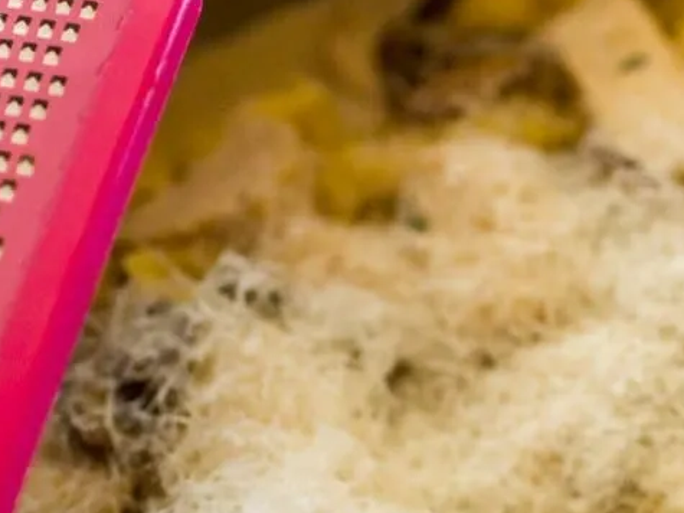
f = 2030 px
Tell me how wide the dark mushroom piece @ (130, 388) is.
0.7 inches

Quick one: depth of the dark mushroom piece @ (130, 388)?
12.2 inches

